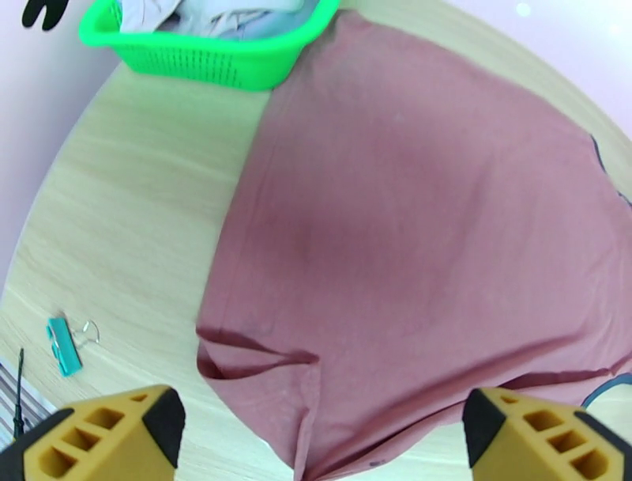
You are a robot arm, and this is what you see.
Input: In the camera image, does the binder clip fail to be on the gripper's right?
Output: Yes.
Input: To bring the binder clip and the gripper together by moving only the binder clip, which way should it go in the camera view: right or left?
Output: Right.
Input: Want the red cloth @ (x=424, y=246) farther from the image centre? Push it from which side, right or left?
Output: Left.
